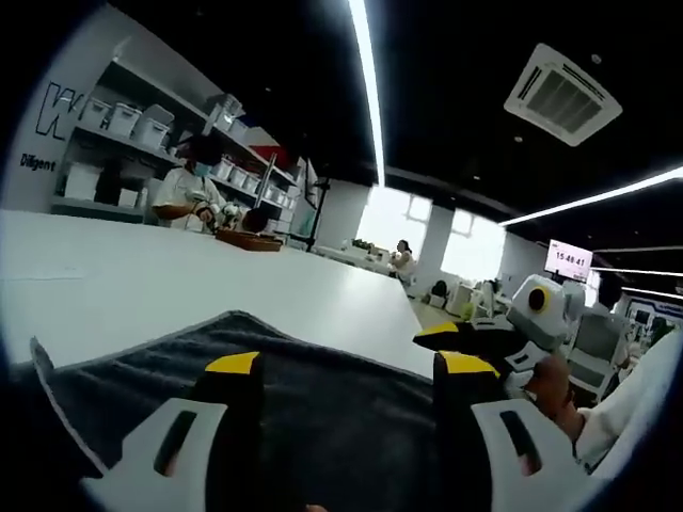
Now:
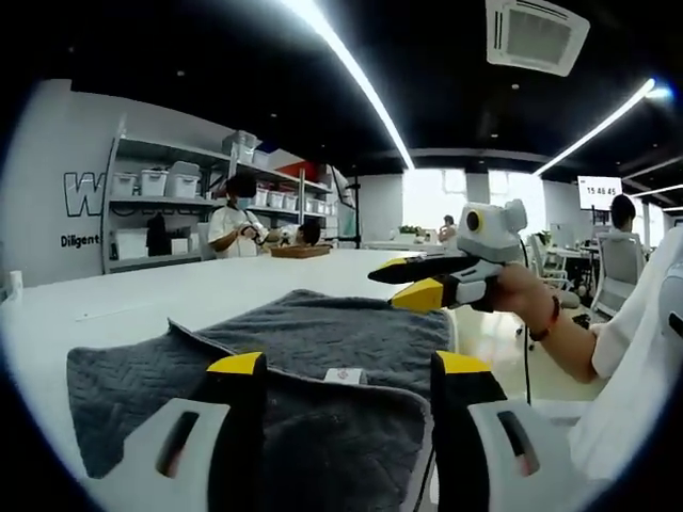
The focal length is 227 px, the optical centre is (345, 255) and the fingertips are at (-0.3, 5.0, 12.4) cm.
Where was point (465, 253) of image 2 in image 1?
[514, 327]
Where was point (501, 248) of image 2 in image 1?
[555, 335]
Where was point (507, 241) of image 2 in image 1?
[562, 329]
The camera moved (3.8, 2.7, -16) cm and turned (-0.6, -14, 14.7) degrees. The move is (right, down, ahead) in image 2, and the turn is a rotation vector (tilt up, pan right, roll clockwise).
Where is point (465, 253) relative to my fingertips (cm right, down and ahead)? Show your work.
In image 1: (514, 327)
Lens distortion: too large to triangulate
Depth: about 25.8 cm
Right of the camera: about 15.3 cm
Down from the camera: about -0.3 cm
From the fingertips = (right, down, depth) - fingertips = (15.3, -0.3, 25.8) - (-0.3, 5.0, 12.4) = (15.6, -5.3, 13.4) cm
Is that point where the fingertips would close? no
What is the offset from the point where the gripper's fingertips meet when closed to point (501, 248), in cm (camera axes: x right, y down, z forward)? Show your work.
In image 1: (555, 335)
Lens distortion: too large to triangulate
Depth: about 20.5 cm
Right of the camera: about 17.1 cm
Down from the camera: about -0.8 cm
From the fingertips = (right, down, depth) - fingertips = (17.1, -0.8, 20.5) - (-0.3, 5.0, 12.4) = (17.4, -5.8, 8.1) cm
Is that point where the fingertips would close? no
